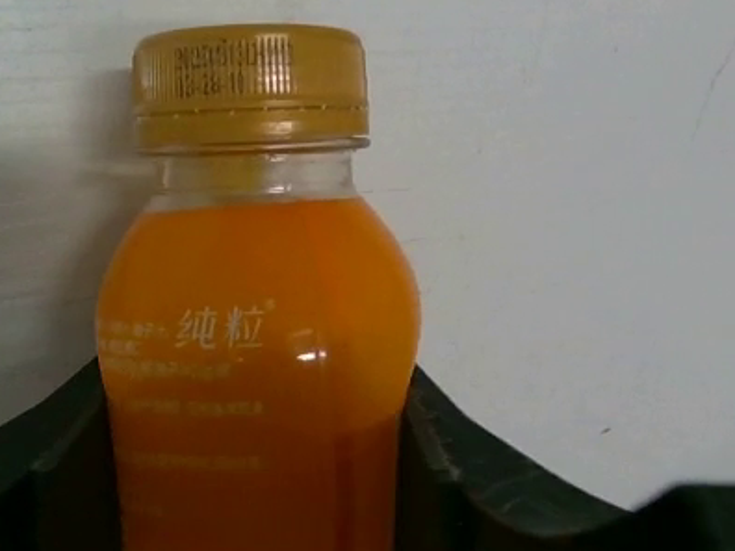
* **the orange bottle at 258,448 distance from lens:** 0.104 metres
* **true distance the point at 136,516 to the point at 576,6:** 0.178 metres
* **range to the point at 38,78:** 0.128 metres
